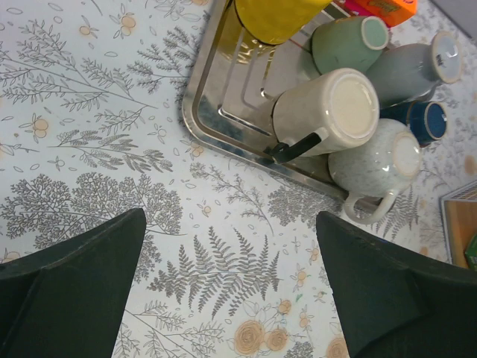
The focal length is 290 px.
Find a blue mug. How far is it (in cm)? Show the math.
Position in the image: (426, 118)
Opposite edges: (401, 104), (444, 133)
Span in the image = sqrt((444 - 401)^2 + (133 - 104)^2) = 52 px
Actual span ≈ 6.5 cm
Depth = focal length * actual span / span in the image = 290 * 6.5 / 52 = 36.2 cm
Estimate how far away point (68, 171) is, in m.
0.264
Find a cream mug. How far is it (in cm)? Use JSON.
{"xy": [380, 168], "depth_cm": 32.5}
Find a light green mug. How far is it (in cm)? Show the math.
Position in the image: (352, 42)
Opposite edges: (311, 45), (387, 44)
Span in the image = sqrt((387 - 311)^2 + (45 - 44)^2) = 76 px
Actual span ≈ 9.1 cm
Depth = focal length * actual span / span in the image = 290 * 9.1 / 76 = 34.7 cm
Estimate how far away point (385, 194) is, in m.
0.340
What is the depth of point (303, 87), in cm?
31.6
